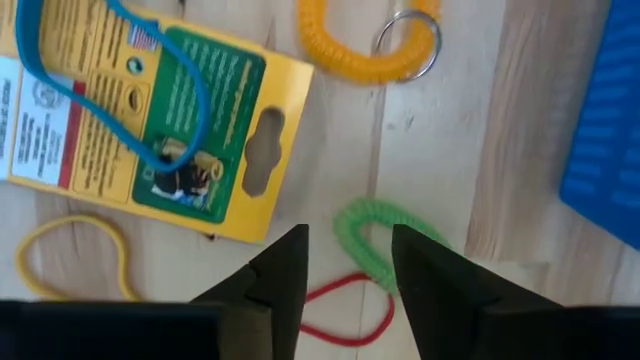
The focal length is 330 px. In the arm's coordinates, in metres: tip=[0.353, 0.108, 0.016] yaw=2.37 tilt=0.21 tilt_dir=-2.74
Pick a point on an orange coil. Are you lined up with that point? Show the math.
Orange coil: at (370, 70)
Going straight down, the gripper lands at: (340, 215)
Gap right in the picture ~ 0.009 m
Gap up in the picture ~ 0.058 m
Picture right, in the arm's axes = (cos(yaw), sin(yaw)) = (cos(2.37), sin(2.37)) = (-0.717, 0.697)
Picture up, in the arm's axes = (-sin(yaw), cos(yaw)) = (-0.697, -0.717)
Move = gap right * picture right + gap up * picture up = 0.009 * (-0.717, 0.697) + 0.058 * (-0.697, -0.717) = (-0.047, -0.035) m
Goal = tip + move = (0.353, 0.108) + (-0.047, -0.035) = (0.306, 0.073) m
Length of the move = sqrt((-0.047)**2 + (-0.035)**2) = 0.059 m
Lined up (within 0.02 m)? 0.059 >= 0.02, so no
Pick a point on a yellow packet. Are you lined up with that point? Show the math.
Yellow packet: at (65, 158)
Going straight down, the gripper lands at: (340, 215)
Gap right in the picture ~ -0.098 m
Gap up in the picture ~ 0.026 m
Picture right, in the arm's axes = (cos(yaw), sin(yaw)) = (cos(2.37), sin(2.37)) = (-0.717, 0.697)
Picture up, in the arm's axes = (-sin(yaw), cos(yaw)) = (-0.697, -0.717)
Move = gap right * picture right + gap up * picture up = -0.098 * (-0.717, 0.697) + 0.026 * (-0.697, -0.717) = (0.052, -0.087) m
Goal = tip + move = (0.353, 0.108) + (0.052, -0.087) = (0.405, 0.021) m
Length of the move = sqrt(0.052**2 + (-0.087)**2) = 0.101 m
Lined up (within 0.02 m)? 0.101 >= 0.02, so no
